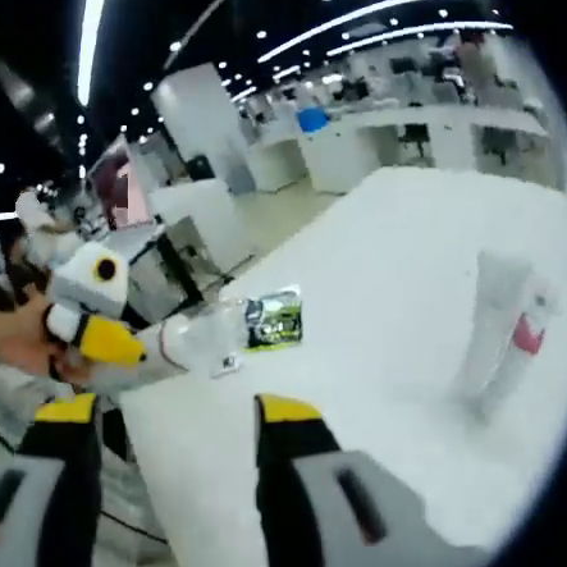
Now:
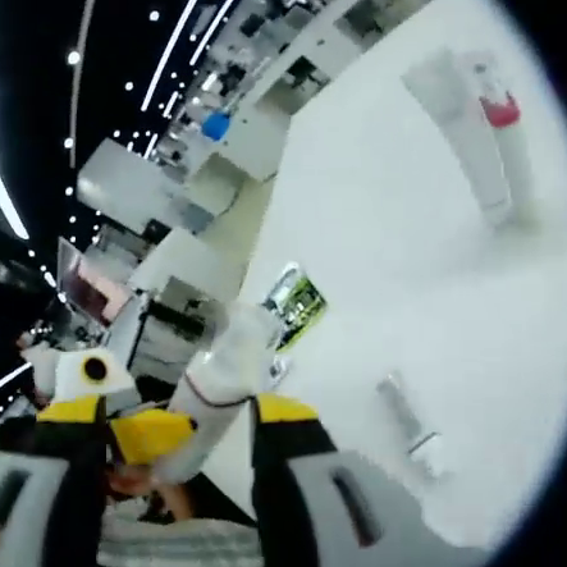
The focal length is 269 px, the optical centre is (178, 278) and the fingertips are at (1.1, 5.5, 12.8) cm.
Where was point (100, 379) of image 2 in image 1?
[105, 279]
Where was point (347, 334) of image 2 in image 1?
[299, 376]
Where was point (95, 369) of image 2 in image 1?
[105, 268]
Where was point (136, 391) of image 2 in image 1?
[122, 307]
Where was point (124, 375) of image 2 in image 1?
[124, 290]
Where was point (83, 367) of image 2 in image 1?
[97, 265]
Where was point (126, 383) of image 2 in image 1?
[121, 297]
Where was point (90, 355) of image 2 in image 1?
[106, 255]
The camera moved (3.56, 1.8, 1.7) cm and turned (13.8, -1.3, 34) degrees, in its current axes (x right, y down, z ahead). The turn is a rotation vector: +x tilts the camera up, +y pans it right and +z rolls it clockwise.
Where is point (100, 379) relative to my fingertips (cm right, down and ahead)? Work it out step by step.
Same point in image 1: (105, 279)
Lens distortion: too large to triangulate
Depth: about 21.4 cm
Right of the camera: about -6.7 cm
Down from the camera: about 8.8 cm
From the fingertips = (right, down, depth) - fingertips = (-6.7, 8.8, 21.4) - (1.1, 5.5, 12.8) = (-7.8, 3.3, 8.6) cm
If I closed now, would that point be between the fingertips? no
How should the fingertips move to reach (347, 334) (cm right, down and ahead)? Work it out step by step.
Same point in image 1: (299, 376)
Lens distortion: too large to triangulate
Depth: about 27.9 cm
Right of the camera: about 21.0 cm
Down from the camera: about 7.0 cm
From the fingertips = (right, down, depth) - fingertips = (21.0, 7.0, 27.9) - (1.1, 5.5, 12.8) = (19.9, 1.5, 15.1) cm
If I closed now, would that point be between the fingertips? no
